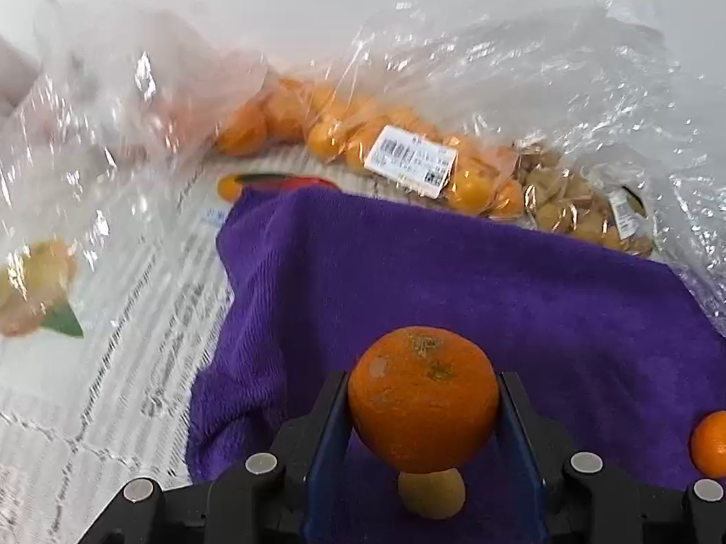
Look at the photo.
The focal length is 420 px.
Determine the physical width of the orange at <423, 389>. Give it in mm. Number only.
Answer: 38
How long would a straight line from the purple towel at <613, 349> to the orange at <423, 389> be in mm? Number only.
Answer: 186
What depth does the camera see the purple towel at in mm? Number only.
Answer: 242
